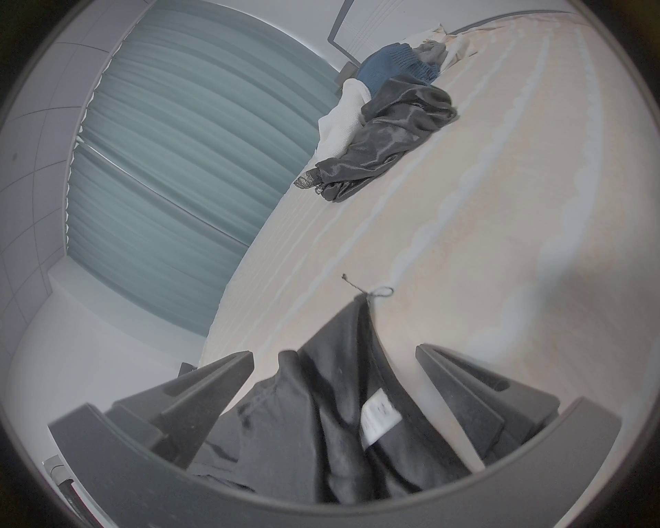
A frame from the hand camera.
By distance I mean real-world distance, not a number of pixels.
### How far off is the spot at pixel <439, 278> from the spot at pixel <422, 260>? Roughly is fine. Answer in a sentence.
Taking depth into account, the spot at pixel <422, 260> and the spot at pixel <439, 278> are 2 centimetres apart.

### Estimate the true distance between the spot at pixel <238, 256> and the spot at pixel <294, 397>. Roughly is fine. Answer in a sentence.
Going straight from the spot at pixel <238, 256> to the spot at pixel <294, 397> covers 178 centimetres.

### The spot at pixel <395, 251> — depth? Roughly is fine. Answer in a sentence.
The spot at pixel <395, 251> has a depth from the camera of 13 centimetres.

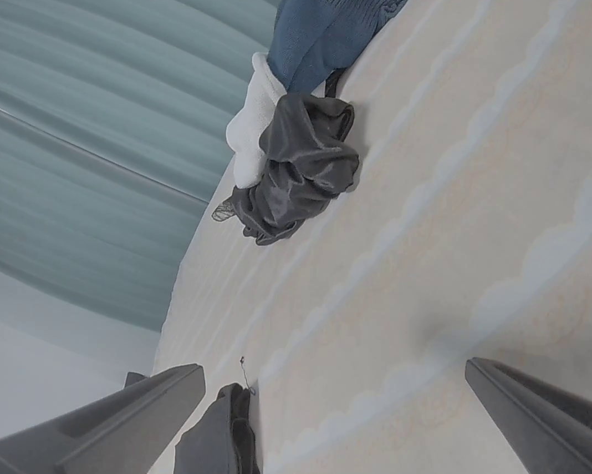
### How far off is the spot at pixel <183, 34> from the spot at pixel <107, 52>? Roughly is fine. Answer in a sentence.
Taking depth into account, the spot at pixel <107, 52> and the spot at pixel <183, 34> are 44 centimetres apart.

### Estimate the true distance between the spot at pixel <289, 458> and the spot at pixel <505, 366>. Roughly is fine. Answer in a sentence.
Going straight from the spot at pixel <289, 458> to the spot at pixel <505, 366> covers 17 centimetres.

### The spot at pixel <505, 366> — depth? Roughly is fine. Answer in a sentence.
The spot at pixel <505, 366> has a depth from the camera of 7 centimetres.

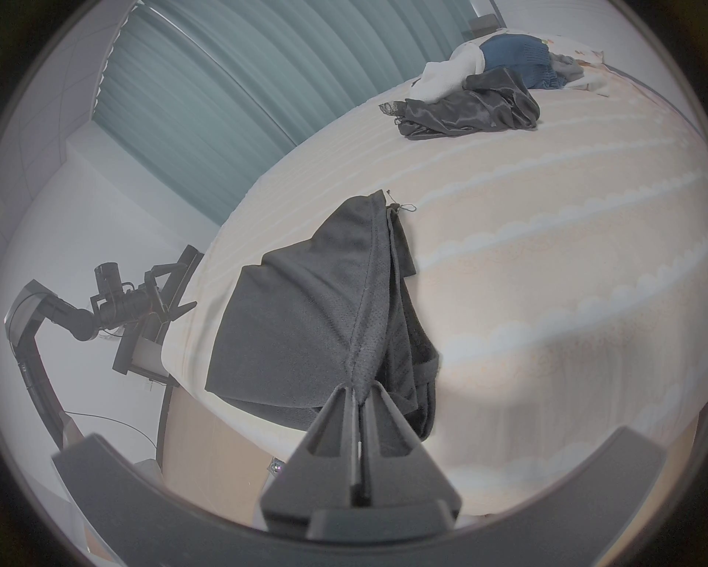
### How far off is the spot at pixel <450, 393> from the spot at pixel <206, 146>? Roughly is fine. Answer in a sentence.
Taking depth into account, the spot at pixel <206, 146> and the spot at pixel <450, 393> are 233 centimetres apart.

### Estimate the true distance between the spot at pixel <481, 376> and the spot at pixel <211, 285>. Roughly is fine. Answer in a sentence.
Going straight from the spot at pixel <481, 376> to the spot at pixel <211, 285> covers 67 centimetres.

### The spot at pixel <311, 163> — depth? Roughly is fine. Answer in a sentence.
The spot at pixel <311, 163> has a depth from the camera of 55 centimetres.

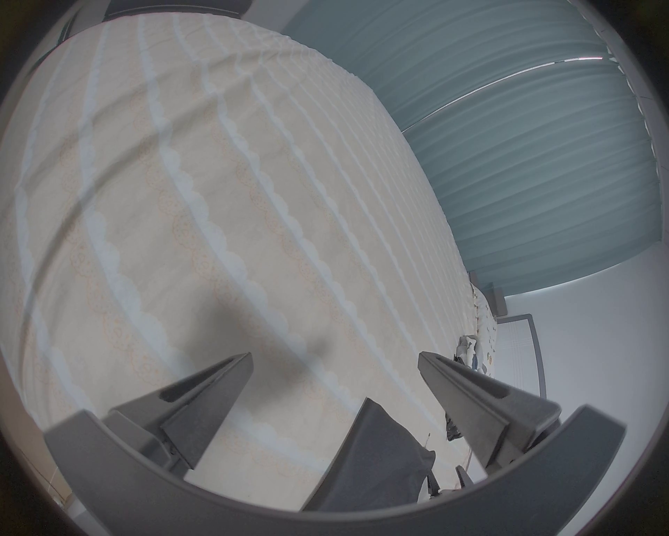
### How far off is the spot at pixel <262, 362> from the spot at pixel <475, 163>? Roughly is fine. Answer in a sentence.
Taking depth into account, the spot at pixel <475, 163> and the spot at pixel <262, 362> are 160 centimetres apart.

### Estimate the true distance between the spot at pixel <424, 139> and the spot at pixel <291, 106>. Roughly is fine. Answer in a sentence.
Going straight from the spot at pixel <424, 139> to the spot at pixel <291, 106> covers 132 centimetres.

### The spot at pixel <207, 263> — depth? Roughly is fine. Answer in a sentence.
The spot at pixel <207, 263> has a depth from the camera of 12 centimetres.

